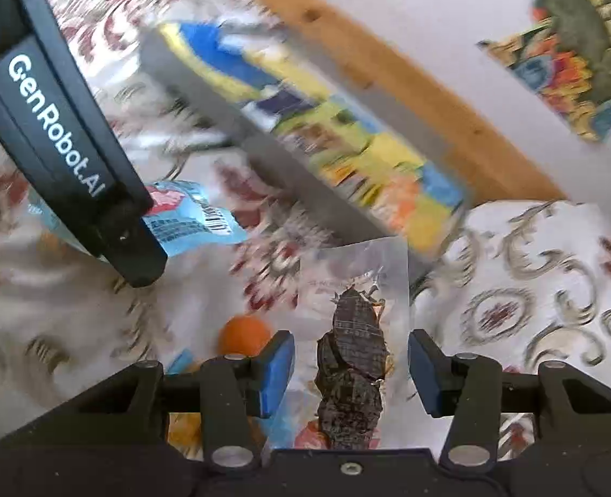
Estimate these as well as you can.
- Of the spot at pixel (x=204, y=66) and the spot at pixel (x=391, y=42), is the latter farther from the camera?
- Yes.
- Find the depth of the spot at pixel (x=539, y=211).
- 396 millimetres.
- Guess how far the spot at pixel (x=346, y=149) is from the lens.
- 421 millimetres.
